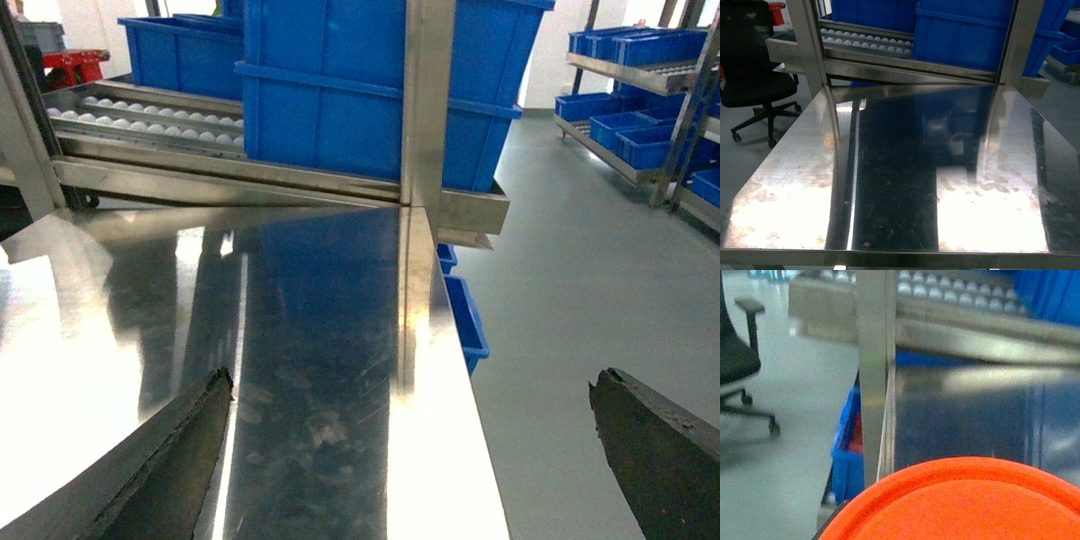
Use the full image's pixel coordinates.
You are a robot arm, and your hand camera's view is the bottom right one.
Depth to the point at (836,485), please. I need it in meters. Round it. 1.04 meters
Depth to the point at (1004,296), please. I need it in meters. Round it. 1.07 meters
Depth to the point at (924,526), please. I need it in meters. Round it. 0.07 meters
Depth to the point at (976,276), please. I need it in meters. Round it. 1.16 meters
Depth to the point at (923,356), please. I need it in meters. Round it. 0.78 meters
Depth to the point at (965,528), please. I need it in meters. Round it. 0.07 meters
